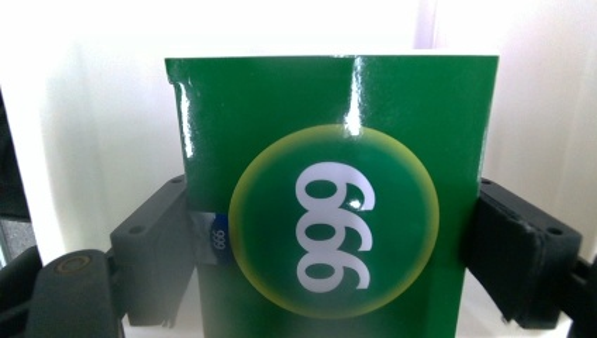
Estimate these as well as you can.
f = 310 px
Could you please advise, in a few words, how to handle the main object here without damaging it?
Squeeze gently to avoid denting.
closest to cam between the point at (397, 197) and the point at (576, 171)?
the point at (397, 197)
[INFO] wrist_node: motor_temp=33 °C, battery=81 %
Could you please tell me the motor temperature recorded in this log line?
The motor temperature is 33 °C.
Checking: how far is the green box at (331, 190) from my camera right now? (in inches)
2.9 in
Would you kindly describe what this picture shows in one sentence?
A glossy green box with large white digits inside a yellow-edged circle sits between two black gripper fingers against a white background.
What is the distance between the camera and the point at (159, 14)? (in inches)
7.8 in
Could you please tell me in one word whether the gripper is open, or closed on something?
Closed
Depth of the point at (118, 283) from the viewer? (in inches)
2.6 in
